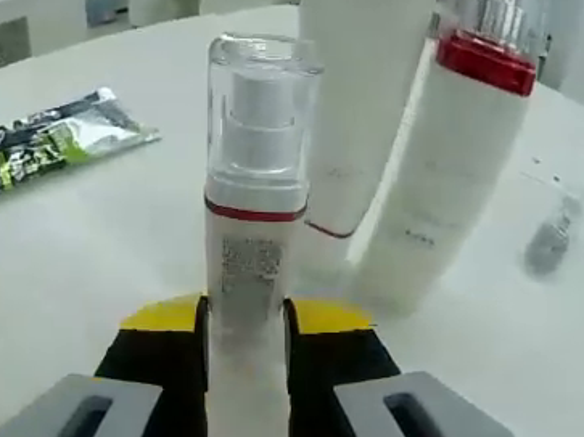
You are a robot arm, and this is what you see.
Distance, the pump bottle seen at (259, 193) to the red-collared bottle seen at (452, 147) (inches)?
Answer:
2.8 in.
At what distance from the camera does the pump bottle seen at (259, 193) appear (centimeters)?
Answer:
8.2 cm.
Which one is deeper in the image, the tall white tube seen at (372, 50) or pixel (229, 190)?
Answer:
The tall white tube seen at (372, 50).
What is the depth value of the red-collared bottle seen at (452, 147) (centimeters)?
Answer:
10.8 cm.
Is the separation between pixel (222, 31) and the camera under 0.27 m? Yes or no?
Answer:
No.
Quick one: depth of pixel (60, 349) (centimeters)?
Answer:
12.9 cm.
